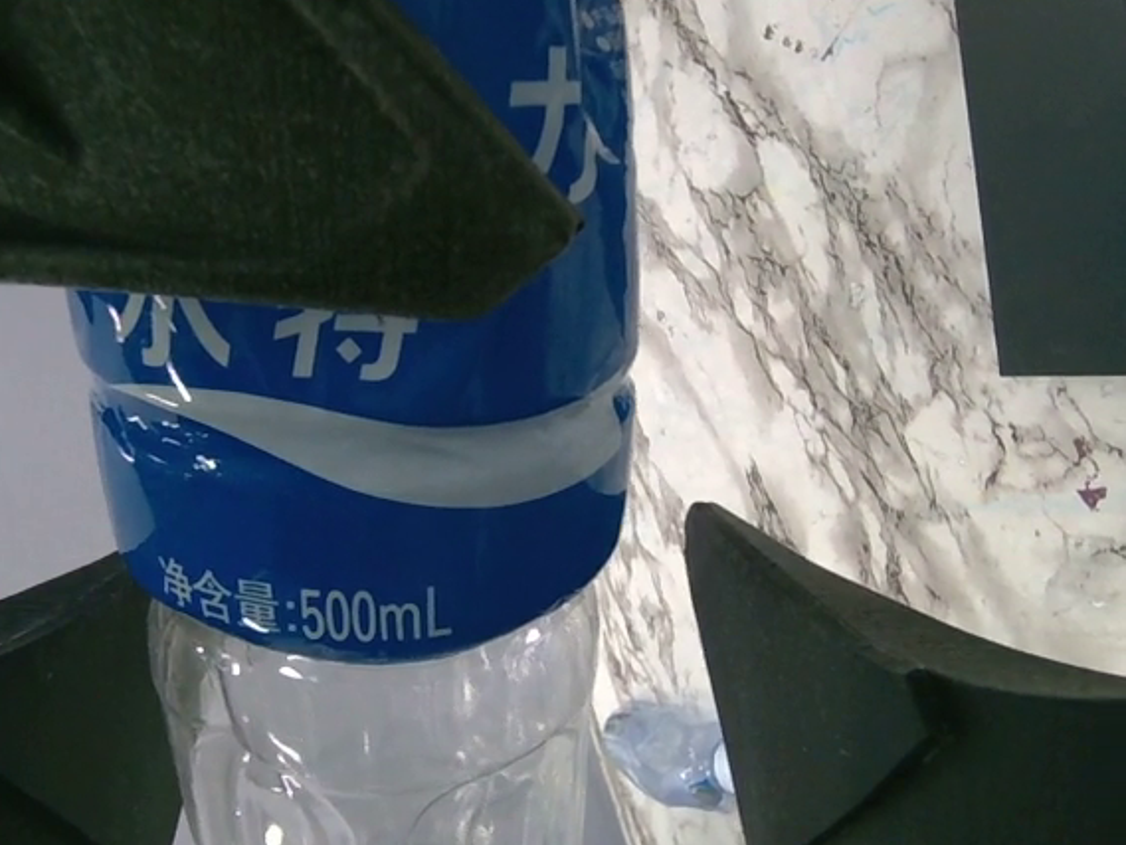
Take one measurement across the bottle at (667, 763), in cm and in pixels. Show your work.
Real span ≈ 6.7 cm
Opposite edges: (665, 804), (672, 705)
Span in the image = √((672 - 665)² + (804 - 705)²) = 99 px
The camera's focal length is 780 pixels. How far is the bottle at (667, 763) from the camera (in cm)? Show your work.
Distance from the camera = focal length × real span / span in the image = 780 × 6.7 / 99 = 52.8 cm
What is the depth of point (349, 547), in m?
0.071
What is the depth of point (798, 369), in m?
0.370
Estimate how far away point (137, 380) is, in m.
0.072
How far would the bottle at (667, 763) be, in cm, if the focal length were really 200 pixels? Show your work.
Distance from the camera = focal length × real span / span in the image = 200 × 6.7 / 99 = 13.5 cm
